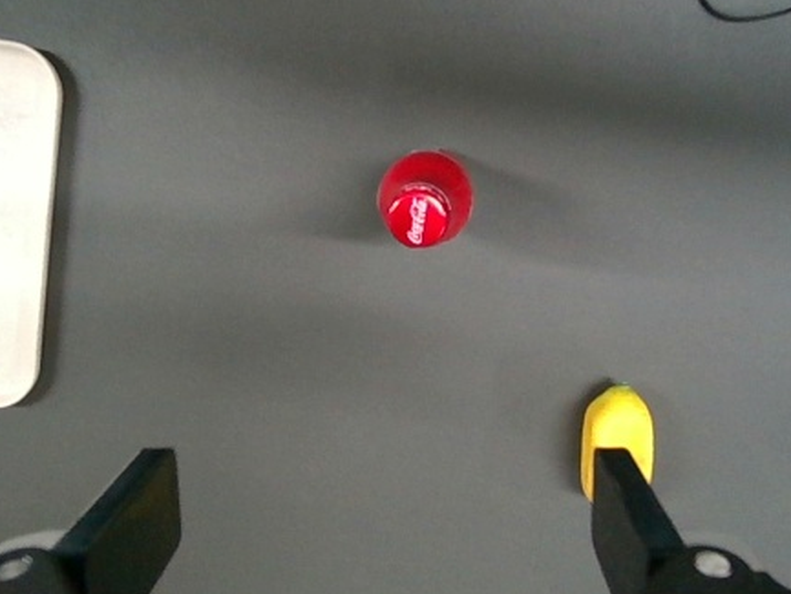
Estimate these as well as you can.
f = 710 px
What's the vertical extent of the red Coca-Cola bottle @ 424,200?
18.1 centimeters
